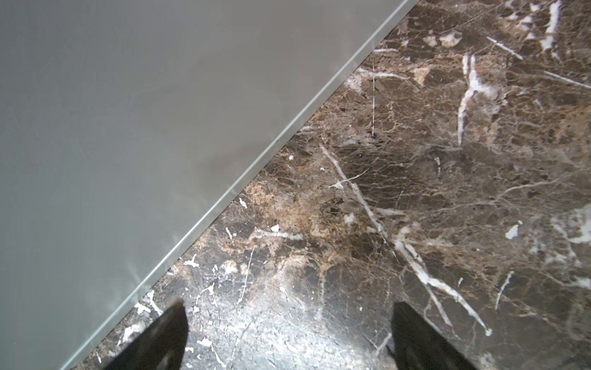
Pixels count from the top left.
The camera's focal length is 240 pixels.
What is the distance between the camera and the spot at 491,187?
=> 18.1 centimetres.
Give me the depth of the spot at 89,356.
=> 21.4 centimetres.
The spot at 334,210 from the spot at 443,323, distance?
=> 10.6 centimetres.
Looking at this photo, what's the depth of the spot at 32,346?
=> 22.3 centimetres.
